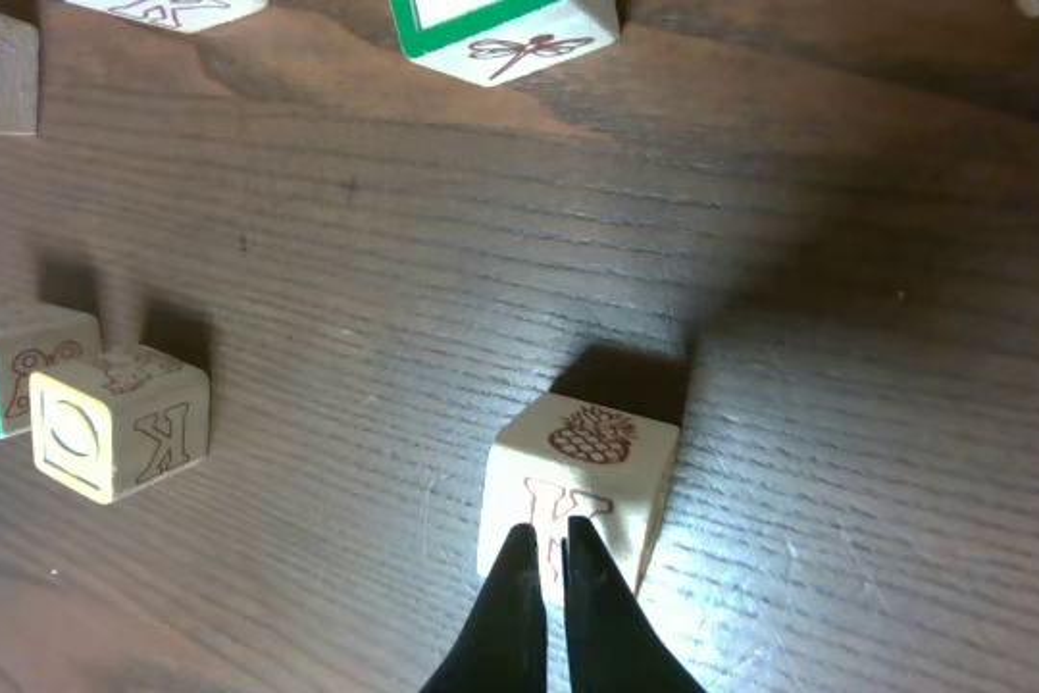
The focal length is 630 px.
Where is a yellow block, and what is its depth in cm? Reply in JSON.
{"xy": [116, 424], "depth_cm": 15.3}
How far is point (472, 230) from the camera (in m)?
0.138
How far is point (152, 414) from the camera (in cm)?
16.3
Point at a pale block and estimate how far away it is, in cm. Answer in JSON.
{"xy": [587, 474], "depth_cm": 10.1}
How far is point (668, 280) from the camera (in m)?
0.125
